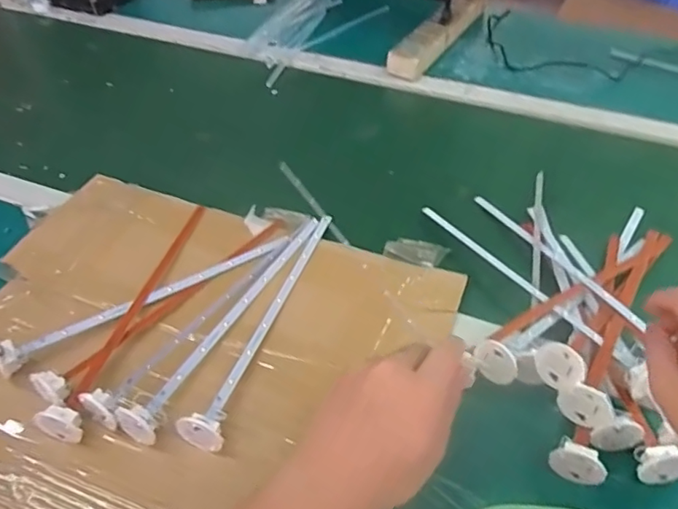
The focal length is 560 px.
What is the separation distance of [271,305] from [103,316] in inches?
6.25

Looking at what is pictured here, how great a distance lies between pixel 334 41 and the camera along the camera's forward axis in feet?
3.237

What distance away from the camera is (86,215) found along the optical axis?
64.0 cm

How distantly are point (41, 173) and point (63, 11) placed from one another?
0.531 metres

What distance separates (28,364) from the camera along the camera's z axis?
1.639 ft

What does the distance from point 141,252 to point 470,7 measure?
2.450 ft

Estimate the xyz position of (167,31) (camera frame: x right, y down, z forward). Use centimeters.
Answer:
(-32.1, -41.6, 104.6)

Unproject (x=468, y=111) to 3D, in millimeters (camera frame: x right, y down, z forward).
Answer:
(187, -206, 809)

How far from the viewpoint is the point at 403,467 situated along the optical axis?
33.6 centimetres

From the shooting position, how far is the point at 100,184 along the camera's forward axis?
2.245 ft

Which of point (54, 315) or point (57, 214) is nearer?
point (54, 315)

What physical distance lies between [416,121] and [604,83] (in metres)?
0.332

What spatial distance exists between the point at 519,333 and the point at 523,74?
21.36 inches

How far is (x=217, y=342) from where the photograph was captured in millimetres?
518

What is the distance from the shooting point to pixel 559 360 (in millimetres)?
441

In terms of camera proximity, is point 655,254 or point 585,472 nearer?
point 585,472

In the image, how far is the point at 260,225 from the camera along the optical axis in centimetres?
63.2

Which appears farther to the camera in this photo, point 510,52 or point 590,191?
point 510,52

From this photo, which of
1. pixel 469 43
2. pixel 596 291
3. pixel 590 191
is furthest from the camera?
pixel 469 43

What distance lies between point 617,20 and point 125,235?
2.368 m

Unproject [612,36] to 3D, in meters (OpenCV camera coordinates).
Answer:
(0.490, -0.389, 1.002)

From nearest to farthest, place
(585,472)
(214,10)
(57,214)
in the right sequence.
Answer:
(585,472), (57,214), (214,10)

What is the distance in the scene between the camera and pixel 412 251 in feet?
1.981
